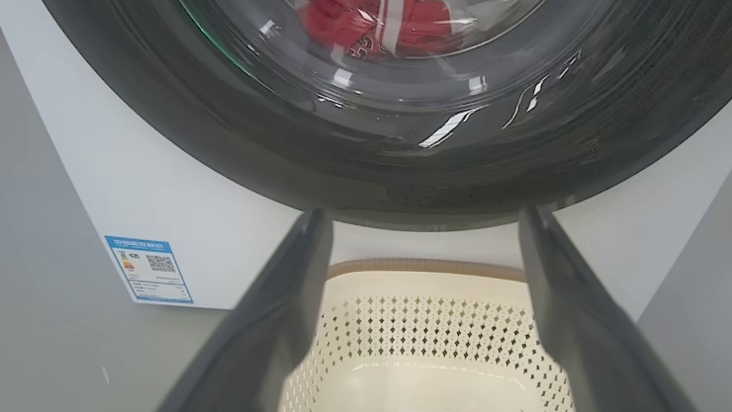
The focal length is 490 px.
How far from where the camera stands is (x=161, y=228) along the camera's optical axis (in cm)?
51.7

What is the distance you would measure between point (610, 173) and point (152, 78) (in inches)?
13.38

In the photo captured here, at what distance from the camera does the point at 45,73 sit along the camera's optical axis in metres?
0.402

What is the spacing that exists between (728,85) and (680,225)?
19.3 centimetres

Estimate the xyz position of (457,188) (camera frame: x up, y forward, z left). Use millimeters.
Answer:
(13, 372, -73)

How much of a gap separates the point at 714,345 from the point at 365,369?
0.451 meters

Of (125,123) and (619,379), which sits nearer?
(619,379)

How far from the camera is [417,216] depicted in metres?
0.395

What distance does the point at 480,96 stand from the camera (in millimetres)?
378

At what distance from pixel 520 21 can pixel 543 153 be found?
119mm

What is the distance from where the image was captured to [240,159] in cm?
38.9

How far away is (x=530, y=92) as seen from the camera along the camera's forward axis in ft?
1.121

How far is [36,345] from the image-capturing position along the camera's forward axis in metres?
0.608

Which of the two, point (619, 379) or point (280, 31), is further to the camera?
point (280, 31)

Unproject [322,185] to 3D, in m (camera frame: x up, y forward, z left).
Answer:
(0.016, 0.391, 0.032)

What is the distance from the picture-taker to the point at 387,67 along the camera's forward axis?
16.39 inches

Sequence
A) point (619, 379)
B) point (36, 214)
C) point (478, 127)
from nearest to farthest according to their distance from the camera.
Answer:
point (619, 379) → point (478, 127) → point (36, 214)

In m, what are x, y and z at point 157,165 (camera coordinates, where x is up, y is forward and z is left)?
(0.037, 0.456, 0.185)

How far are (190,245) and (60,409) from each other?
0.739 ft

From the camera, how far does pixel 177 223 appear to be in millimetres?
508

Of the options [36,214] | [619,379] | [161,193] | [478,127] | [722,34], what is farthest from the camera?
[36,214]

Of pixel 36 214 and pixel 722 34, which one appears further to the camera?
pixel 36 214

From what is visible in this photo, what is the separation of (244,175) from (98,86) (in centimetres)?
13.8
